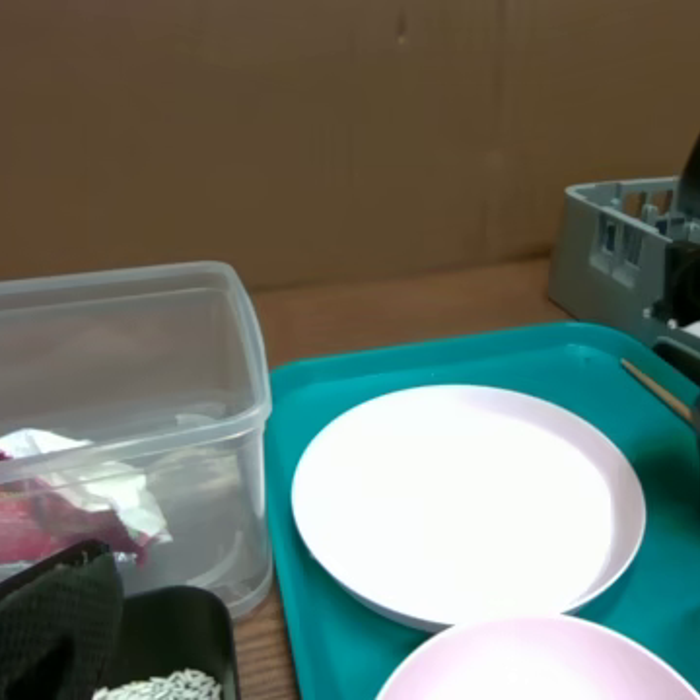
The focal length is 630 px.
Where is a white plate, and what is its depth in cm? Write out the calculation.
Location: (469, 496)
Endpoints: (297, 528), (636, 479)
Size in the image = sqrt((636 - 297)^2 + (528 - 479)^2) = 343 px
True size: about 18.5 cm
Distance from the camera = focal length * true size / size in the image = 630 * 18.5 / 343 = 34.0 cm
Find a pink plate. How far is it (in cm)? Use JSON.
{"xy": [551, 658], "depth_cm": 23.3}
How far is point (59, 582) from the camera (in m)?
0.079
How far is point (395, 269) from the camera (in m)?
0.646
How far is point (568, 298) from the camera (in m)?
0.584
